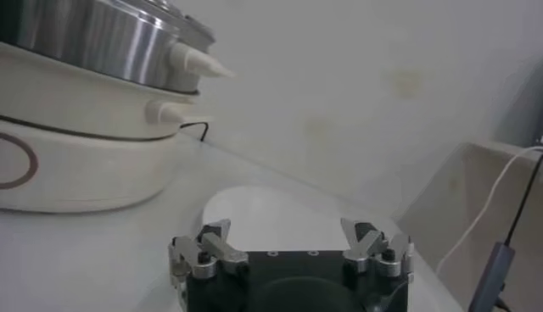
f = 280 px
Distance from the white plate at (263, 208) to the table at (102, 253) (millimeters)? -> About 234 mm apart.
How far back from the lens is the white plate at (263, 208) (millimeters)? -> Looks like 441 mm.
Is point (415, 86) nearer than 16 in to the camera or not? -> No.
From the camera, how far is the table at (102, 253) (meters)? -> It's roughly 0.254 m from the lens.
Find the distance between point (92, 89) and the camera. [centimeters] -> Looks like 23.5 cm.
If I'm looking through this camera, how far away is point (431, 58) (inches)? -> 26.0 in.
